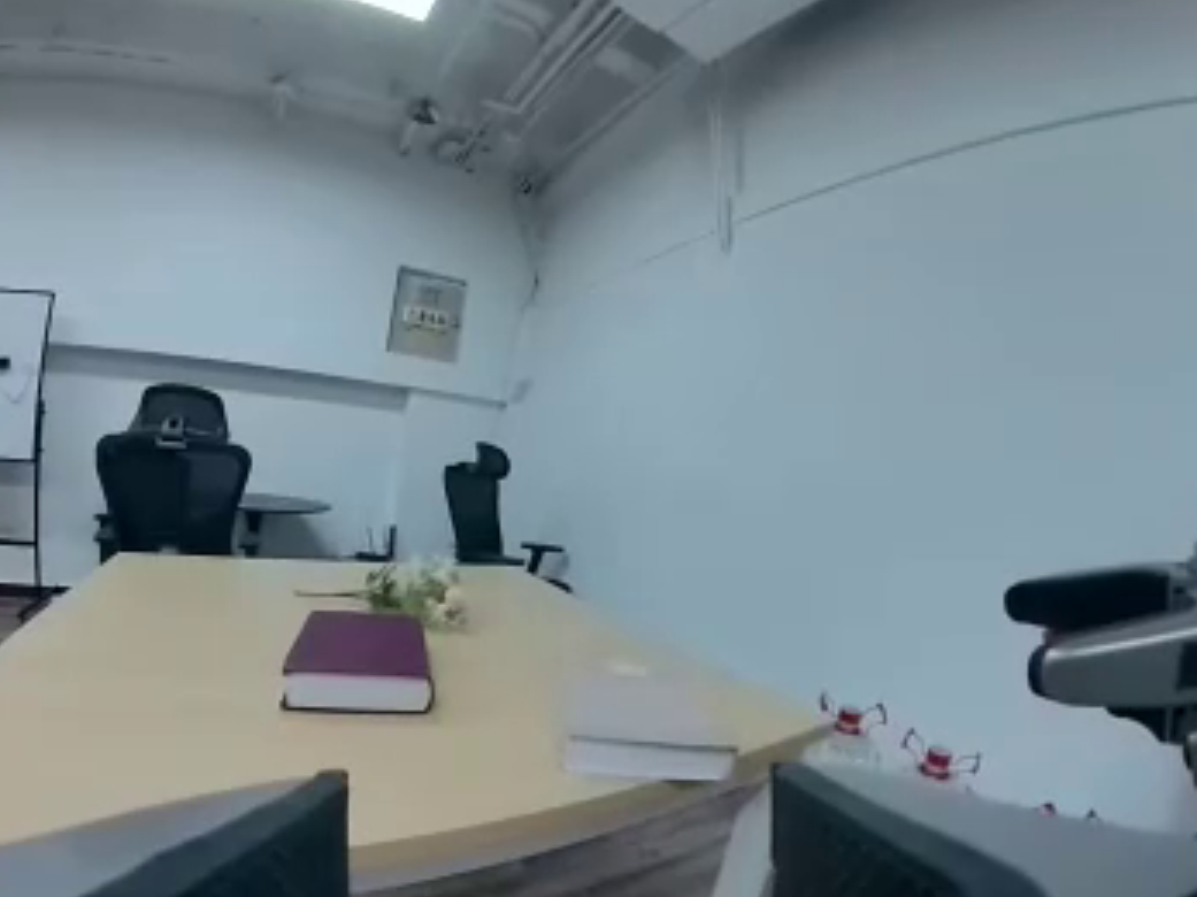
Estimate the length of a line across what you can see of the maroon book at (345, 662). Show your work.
True span ~ 15.7 cm
Edge pixels: (284, 662), (429, 662)
Apparent span = 429 - 284 = 145 px
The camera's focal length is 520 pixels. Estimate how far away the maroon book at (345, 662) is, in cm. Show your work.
Depth = focal length * true span / apparent span = 520 * 15.7 / 145 = 56.3 cm
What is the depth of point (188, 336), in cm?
245.4
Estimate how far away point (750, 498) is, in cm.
178.9
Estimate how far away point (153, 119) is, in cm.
208.1
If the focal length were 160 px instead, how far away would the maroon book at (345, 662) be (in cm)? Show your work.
Depth = focal length * true span / apparent span = 160 * 15.7 / 145 = 17.3 cm
